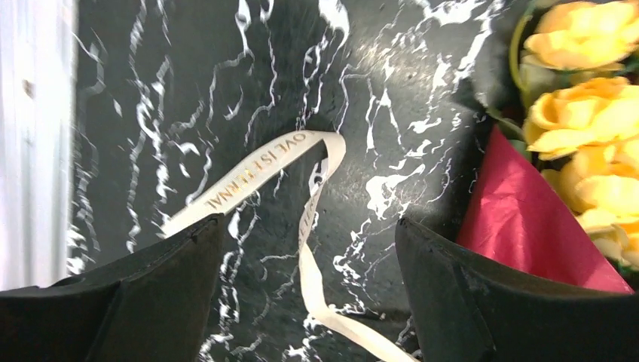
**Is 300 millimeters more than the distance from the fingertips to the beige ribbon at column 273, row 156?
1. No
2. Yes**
2

